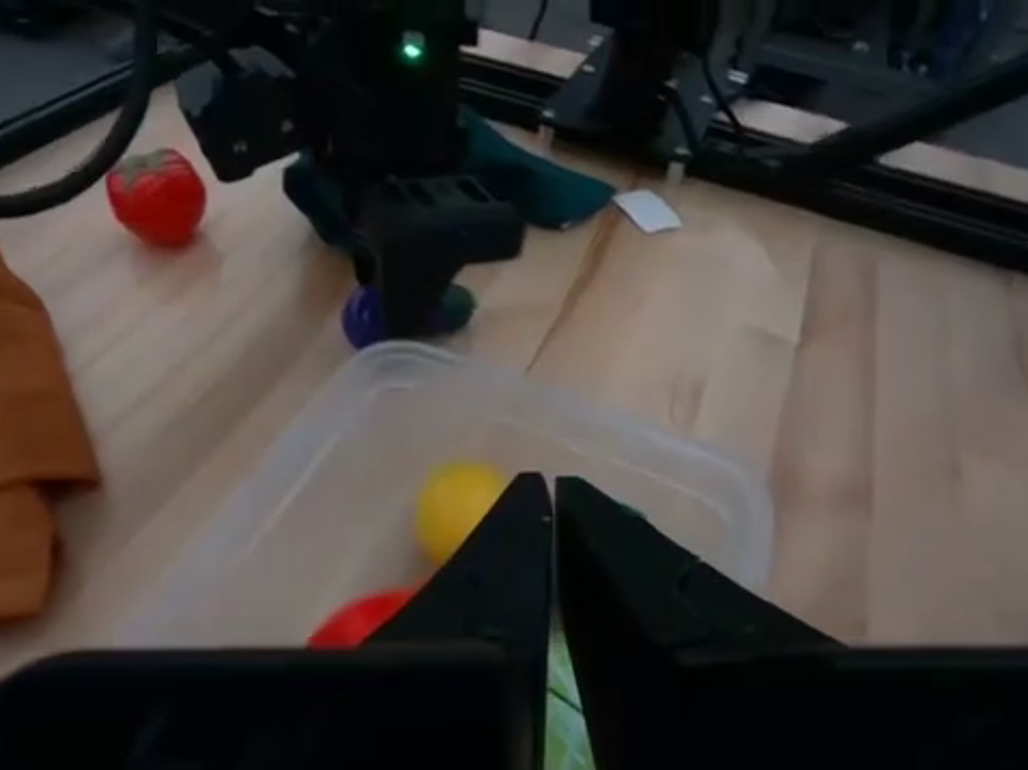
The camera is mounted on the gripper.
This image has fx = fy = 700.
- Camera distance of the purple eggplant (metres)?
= 0.363
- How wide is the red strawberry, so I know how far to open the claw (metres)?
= 0.053
